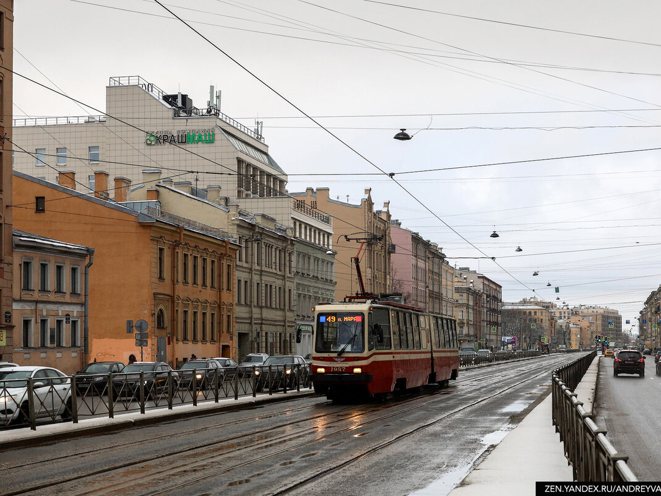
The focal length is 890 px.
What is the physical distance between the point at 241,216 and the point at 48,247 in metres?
22.6

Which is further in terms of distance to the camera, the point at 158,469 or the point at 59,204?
the point at 59,204

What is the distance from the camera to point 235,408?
88.7 feet

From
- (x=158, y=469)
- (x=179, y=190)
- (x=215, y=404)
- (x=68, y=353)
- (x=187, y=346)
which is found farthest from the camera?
(x=179, y=190)

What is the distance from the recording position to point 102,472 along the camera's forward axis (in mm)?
12997

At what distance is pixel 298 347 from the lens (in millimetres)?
74331

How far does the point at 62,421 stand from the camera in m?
20.9

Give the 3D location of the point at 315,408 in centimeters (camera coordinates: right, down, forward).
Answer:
(-44, 483, 2693)

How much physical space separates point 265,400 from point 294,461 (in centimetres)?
1586

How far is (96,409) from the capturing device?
73.0 feet

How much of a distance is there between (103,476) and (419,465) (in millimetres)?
4716

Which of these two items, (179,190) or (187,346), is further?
(179,190)

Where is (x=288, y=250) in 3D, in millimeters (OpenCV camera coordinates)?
(-3357, 199, 71835)

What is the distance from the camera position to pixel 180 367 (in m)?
44.2

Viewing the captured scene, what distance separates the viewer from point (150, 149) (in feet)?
236

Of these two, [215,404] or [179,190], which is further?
[179,190]

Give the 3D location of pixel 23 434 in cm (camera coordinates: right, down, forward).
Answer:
(-623, 378, 1816)

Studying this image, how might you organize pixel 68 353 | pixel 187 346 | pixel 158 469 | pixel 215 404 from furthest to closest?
pixel 187 346, pixel 68 353, pixel 215 404, pixel 158 469

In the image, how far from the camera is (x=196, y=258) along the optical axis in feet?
180

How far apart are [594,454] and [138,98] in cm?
6836

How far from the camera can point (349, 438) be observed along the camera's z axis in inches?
699

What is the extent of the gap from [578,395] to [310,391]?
11311 mm

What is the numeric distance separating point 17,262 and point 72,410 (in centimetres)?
2123
